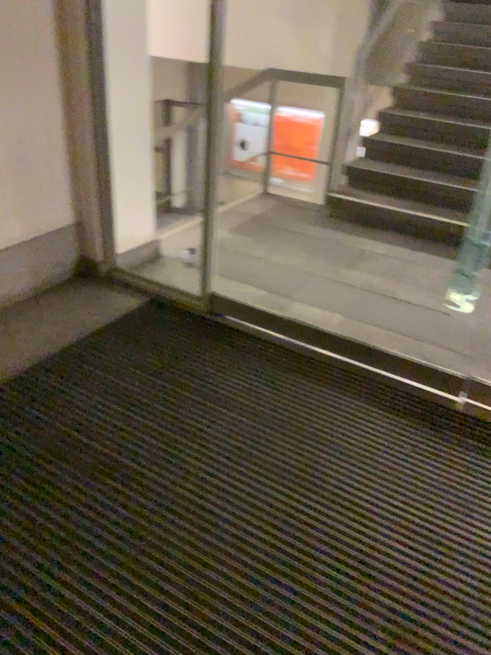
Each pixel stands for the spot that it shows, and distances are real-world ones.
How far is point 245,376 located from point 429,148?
2.81 meters

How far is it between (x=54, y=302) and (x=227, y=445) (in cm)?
131

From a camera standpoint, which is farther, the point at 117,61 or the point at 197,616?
the point at 117,61

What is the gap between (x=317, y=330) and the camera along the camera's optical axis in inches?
99.9

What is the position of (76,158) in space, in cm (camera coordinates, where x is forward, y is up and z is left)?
(272, 80, 83)

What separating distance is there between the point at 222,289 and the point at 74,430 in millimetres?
1264

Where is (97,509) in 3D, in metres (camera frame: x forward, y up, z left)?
(1.66, -0.57, 0.45)

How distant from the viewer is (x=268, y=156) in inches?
172

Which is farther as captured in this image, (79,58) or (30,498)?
(79,58)

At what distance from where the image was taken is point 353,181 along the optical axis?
4266 mm

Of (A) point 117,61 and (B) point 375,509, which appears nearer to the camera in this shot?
(B) point 375,509

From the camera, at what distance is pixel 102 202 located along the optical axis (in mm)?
2807

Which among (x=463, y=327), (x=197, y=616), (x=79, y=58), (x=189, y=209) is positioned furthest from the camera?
(x=189, y=209)

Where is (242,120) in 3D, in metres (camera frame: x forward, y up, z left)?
(4.27, 1.56, 0.01)

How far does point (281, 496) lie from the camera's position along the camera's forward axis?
1.76m

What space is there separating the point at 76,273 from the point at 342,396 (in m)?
1.61

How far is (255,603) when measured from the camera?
1434mm

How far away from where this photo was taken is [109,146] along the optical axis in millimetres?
2707

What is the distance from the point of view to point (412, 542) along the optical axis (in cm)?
164

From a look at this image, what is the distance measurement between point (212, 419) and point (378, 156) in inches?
120

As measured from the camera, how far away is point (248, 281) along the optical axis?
3.09 meters

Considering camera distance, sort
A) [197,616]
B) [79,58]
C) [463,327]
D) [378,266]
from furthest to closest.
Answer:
[378,266] > [463,327] > [79,58] > [197,616]

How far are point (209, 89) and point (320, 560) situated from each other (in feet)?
6.51
